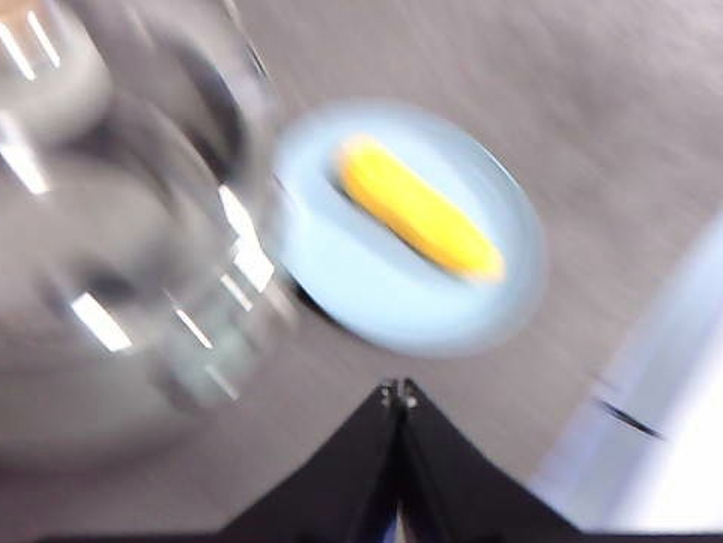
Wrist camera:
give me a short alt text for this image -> Blurry yellow item on blue plate beside shiny metal object
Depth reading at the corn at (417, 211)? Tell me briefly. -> About 489 millimeters.
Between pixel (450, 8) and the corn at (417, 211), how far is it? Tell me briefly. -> Roughly 270 millimeters in a straight line.
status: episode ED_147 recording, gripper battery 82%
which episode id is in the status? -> ED_147
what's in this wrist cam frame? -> A blurry view of a yellow elongated item on a light blue plate, next to a large shiny metallic object on a grey-brown surface, with dark gripper fingers at the bottom edge.
